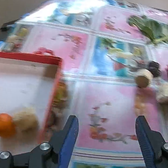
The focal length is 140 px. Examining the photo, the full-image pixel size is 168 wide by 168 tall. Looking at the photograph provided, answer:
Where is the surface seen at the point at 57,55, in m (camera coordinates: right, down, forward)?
(-0.060, -0.062, 0.314)

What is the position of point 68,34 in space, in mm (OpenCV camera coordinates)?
(-42, -121, 344)

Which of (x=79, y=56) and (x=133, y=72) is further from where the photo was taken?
(x=79, y=56)

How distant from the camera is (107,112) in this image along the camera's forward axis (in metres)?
0.224

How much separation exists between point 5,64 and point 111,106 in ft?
0.812

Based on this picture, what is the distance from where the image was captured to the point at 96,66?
0.295m

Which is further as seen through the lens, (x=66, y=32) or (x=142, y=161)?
(x=66, y=32)

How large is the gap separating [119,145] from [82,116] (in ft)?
0.237

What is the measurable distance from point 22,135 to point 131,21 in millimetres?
407

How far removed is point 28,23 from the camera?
0.352m

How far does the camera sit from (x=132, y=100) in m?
0.236

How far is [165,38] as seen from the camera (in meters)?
0.358

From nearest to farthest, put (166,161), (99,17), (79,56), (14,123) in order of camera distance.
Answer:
(166,161), (14,123), (79,56), (99,17)

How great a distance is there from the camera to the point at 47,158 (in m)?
0.074

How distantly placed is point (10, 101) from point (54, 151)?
197 mm

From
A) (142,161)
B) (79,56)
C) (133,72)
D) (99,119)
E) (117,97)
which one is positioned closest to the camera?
(142,161)

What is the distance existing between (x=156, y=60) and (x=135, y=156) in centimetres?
22.9

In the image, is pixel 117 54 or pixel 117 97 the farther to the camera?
pixel 117 54

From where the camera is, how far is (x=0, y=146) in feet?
0.597

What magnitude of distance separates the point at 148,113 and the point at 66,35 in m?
0.257

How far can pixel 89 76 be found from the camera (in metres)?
0.278

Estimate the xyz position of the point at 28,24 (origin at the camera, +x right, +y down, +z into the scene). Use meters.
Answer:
(-0.155, -0.157, 0.350)

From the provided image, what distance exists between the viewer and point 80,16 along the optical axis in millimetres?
380
